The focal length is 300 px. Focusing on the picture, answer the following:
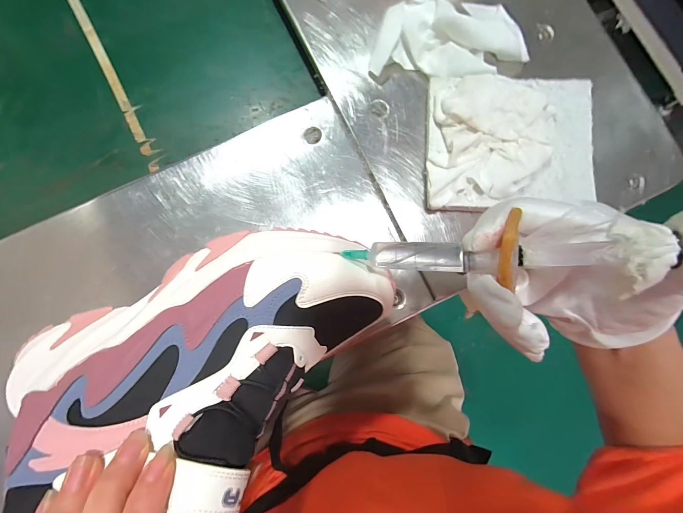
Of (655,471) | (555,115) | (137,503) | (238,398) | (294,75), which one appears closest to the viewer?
(137,503)

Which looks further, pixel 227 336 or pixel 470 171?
pixel 470 171

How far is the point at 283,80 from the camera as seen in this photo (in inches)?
13.75

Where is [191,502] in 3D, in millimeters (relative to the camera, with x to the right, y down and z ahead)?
(-74, 121, 146)

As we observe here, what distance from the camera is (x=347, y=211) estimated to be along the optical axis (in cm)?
29.3

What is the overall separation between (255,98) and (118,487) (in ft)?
1.163

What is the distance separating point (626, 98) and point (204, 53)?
18.02 inches

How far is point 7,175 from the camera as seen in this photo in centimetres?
32.3

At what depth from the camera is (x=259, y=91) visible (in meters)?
0.345

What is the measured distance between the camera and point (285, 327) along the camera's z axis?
0.623 feet

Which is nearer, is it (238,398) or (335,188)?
(238,398)

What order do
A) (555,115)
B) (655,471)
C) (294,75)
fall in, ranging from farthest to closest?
(294,75), (555,115), (655,471)

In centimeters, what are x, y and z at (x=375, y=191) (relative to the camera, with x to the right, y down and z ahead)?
(3.3, -6.4, 29.4)

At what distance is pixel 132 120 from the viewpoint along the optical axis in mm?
338

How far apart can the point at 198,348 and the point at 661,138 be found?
0.458 meters

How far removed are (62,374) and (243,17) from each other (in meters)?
0.406

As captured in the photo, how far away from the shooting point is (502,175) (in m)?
0.271

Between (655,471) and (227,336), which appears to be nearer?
(227,336)

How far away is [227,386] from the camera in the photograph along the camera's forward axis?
0.174m

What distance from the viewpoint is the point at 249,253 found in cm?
19.2

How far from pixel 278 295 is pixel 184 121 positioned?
10.74 inches

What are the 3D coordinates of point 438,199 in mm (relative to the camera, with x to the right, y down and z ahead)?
(89, -52, 273)

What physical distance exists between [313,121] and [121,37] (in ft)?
0.868
